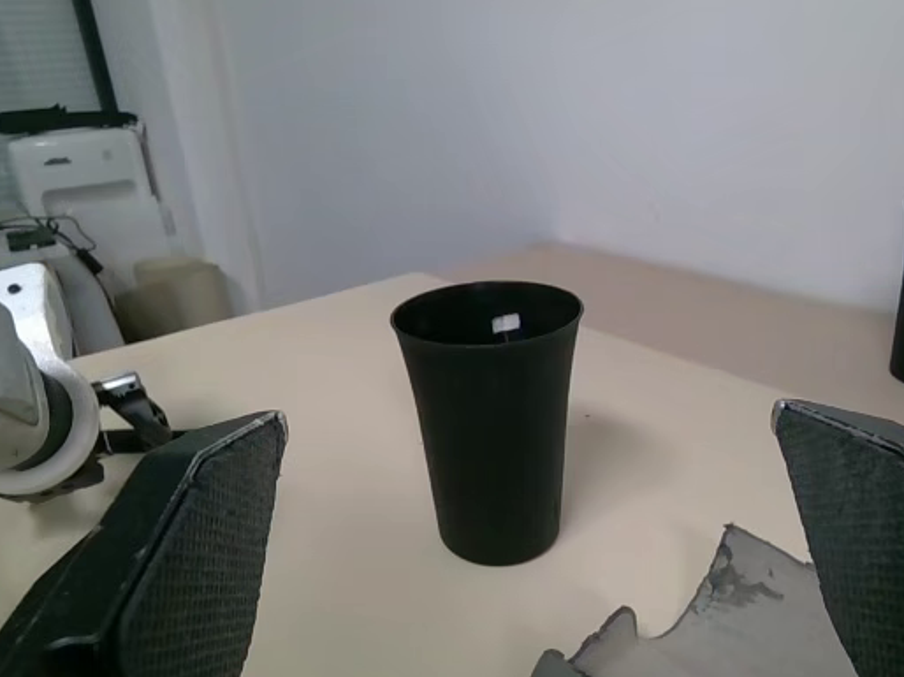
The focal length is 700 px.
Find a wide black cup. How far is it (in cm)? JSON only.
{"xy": [472, 322], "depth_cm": 33.8}
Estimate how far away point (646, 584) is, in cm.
30.3
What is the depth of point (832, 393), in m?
0.452
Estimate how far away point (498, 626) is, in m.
0.287
